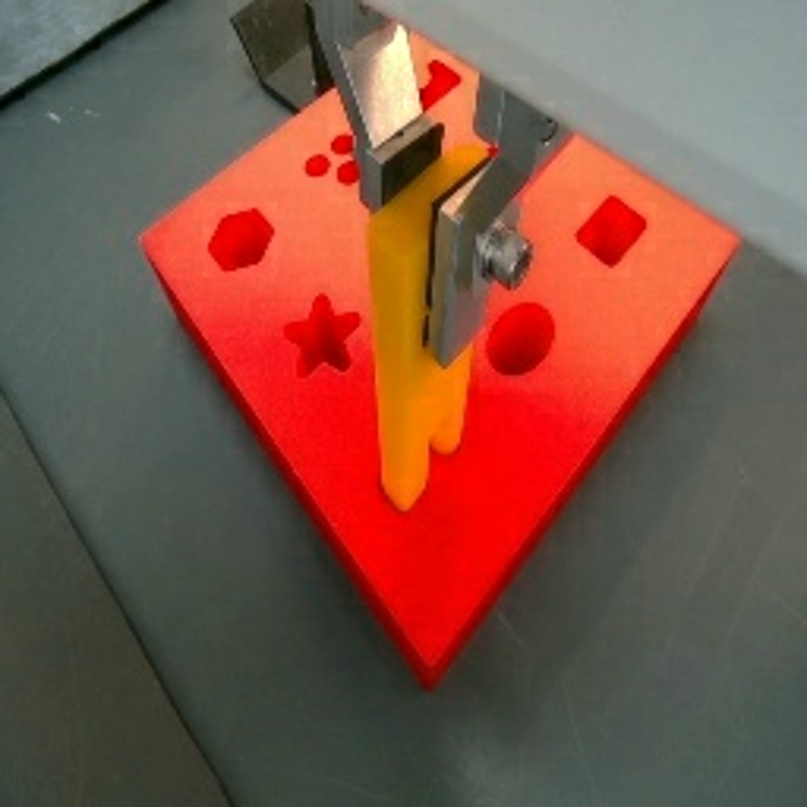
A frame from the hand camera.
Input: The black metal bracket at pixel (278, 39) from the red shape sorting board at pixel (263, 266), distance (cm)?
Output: Roughly 21.9cm.
